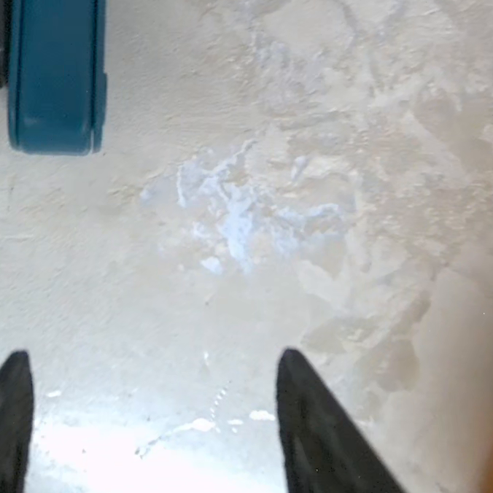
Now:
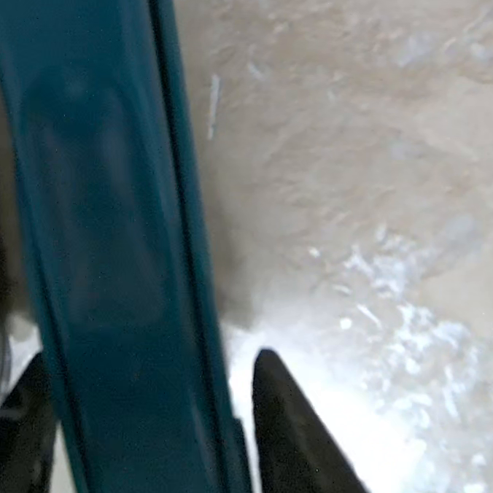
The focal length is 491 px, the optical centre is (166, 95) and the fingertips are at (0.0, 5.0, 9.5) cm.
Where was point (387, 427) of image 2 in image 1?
[250, 114]
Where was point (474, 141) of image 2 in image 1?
out of view
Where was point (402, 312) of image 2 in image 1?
[251, 34]
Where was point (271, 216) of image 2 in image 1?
out of view
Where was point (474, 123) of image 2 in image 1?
out of view
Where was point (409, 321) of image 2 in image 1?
[255, 41]
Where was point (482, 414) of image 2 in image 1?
[300, 107]
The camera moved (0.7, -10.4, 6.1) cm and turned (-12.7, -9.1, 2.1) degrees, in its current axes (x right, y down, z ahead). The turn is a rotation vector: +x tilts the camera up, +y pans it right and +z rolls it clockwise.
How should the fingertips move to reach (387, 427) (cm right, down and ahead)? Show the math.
Same point in image 1: (250, 114)
Lens distortion: small
With the camera's turn undone = (250, 114) rotated by (12.7, 9.1, -2.1) degrees = (334, -2)
Disparity in y = -2 - 427 = -429 px
Pixels from centre = -2 - 95 = -97 px
Depth = (focal length * move down - pixels from centre * move ahead) / disparity = (491 * (-10.4) - (-97) * 6.1) / (-429) = (-5106.4 - (-591.7)) / (-429) = -4514.7 / (-429) = 10.5 cm
Right of the camera ~ 4.8 cm
Down from the camera ~ 6.7 cm
From the fingertips = (right, down, depth) - fingertips = (4.8, 6.7, 10.5) - (0.0, 5.0, 9.5) = (4.8, 1.7, 1.0) cm
Between the fingers? no
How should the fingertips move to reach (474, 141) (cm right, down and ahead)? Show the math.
Same point in image 1: out of view, so can't triangulate
Depth ~ 9.5 cm
Right of the camera = (x - centre x) * depth / focal length = (474 - 166) * 9.5 / 491 = 6.0 cm
Down from the camera = (y - centre y) * depth / focal length = (141 - 95) * 9.5 / 491 = 0.9 cm
From the fingertips = (right, down, depth) - fingertips = (6.0, 0.9, 9.5) - (0.0, 5.0, 9.5) = (6.0, -4.1, 0.0) cm
Between the fingers? no
